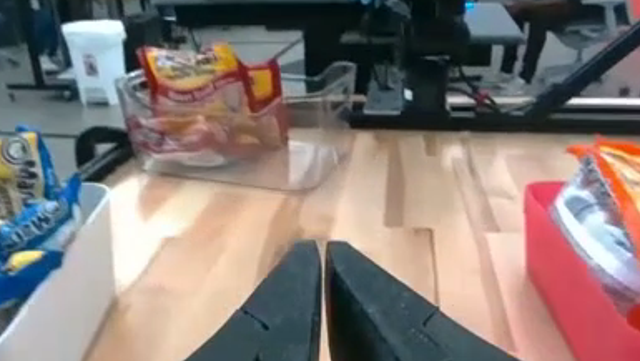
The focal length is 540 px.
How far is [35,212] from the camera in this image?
288 millimetres

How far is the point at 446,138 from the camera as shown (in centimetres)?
70.7

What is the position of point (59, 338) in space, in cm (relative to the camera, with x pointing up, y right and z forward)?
(-8.8, -14.5, 28.7)

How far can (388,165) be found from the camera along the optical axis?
632 mm

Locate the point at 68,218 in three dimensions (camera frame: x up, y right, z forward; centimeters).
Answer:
(-2.2, -14.4, 29.7)

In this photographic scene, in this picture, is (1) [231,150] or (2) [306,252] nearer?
(2) [306,252]

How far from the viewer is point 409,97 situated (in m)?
0.746

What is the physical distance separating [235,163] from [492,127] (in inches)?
13.75

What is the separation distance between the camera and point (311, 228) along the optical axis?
49.4cm

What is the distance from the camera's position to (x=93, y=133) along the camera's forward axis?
660 millimetres

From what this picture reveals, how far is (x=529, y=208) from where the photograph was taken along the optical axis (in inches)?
16.18

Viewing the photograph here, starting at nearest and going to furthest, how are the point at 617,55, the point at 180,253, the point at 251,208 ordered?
the point at 180,253, the point at 251,208, the point at 617,55

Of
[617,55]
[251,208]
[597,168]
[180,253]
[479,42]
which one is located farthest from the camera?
[479,42]

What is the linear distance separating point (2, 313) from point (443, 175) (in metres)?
0.455

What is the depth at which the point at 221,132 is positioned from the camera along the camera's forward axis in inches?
23.94

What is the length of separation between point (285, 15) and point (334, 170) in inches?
24.37

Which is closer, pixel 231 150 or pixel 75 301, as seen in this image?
pixel 75 301

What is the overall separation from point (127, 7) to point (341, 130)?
4761 mm

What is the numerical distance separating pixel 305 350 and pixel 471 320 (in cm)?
33.6

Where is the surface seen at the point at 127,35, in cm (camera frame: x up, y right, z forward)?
(107.8, -143.7, 387.2)

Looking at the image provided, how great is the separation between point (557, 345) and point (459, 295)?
71 mm

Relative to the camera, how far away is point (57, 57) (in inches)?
189.13

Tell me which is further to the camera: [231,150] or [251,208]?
[231,150]
